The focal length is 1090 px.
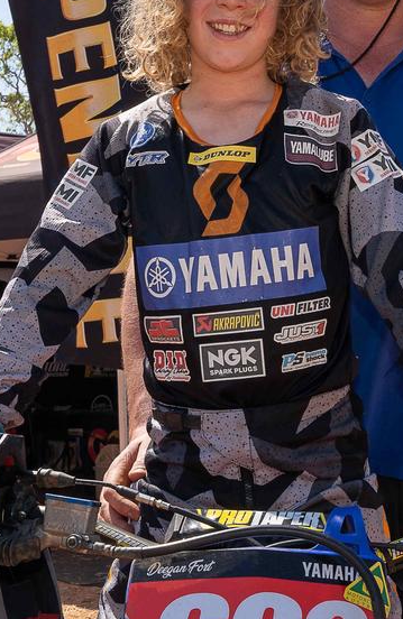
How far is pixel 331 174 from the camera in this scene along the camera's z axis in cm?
192

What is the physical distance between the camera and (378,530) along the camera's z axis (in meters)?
1.87

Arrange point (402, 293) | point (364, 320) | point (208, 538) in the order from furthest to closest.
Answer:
point (364, 320) → point (402, 293) → point (208, 538)

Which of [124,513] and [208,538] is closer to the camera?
[208,538]

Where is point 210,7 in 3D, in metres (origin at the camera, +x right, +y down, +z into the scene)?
(0.02, -0.55, 2.01)

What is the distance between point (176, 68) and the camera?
7.33 ft

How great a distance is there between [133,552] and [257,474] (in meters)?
0.44

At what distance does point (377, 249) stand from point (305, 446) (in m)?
0.36

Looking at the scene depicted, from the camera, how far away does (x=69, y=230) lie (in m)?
2.08

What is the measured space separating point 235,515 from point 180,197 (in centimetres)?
64

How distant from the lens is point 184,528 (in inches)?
61.8

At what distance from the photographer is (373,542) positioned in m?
1.45

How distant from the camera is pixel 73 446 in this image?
35.8 ft

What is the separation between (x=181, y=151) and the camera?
6.58 ft

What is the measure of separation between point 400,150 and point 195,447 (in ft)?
2.98

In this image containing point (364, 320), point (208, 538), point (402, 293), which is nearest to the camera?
point (208, 538)

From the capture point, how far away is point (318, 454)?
188cm

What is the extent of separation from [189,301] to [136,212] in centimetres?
22

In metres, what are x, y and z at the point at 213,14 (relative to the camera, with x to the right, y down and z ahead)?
(0.02, -0.54, 2.01)

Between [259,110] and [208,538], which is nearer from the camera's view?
[208,538]

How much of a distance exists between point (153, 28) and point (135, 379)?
78 centimetres

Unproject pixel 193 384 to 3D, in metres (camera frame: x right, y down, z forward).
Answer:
(-0.01, 0.13, 1.92)

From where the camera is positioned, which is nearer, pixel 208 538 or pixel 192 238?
pixel 208 538
